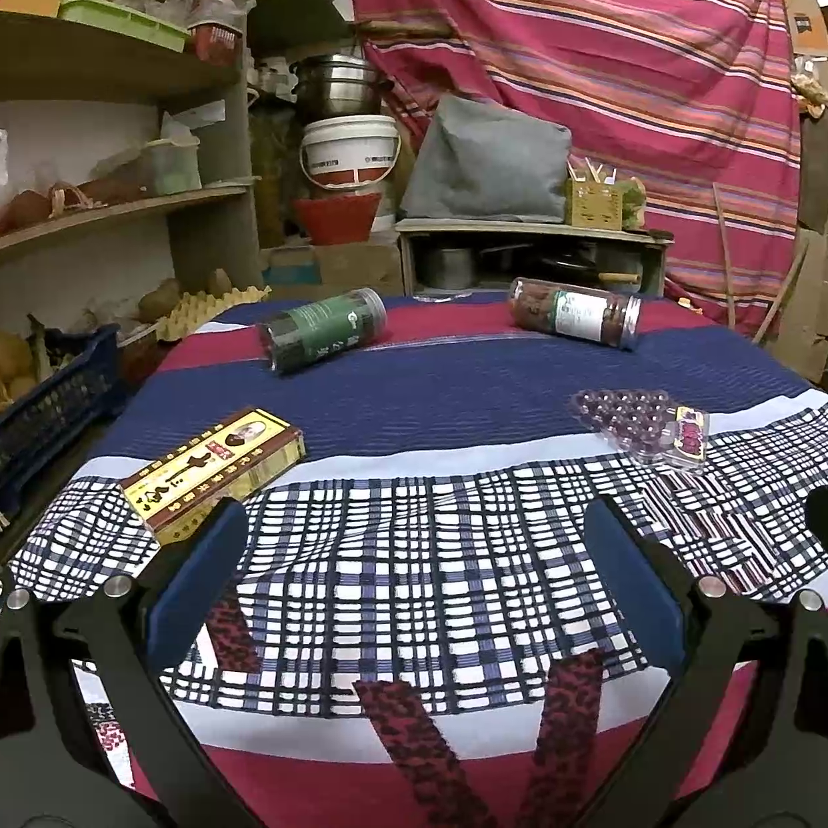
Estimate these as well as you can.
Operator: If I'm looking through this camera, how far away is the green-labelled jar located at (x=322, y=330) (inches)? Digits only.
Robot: 15.2
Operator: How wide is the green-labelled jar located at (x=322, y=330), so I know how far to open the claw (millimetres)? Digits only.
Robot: 54
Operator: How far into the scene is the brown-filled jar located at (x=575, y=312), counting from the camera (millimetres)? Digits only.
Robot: 405
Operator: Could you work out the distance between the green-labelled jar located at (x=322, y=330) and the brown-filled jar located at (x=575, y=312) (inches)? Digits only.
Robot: 10.2
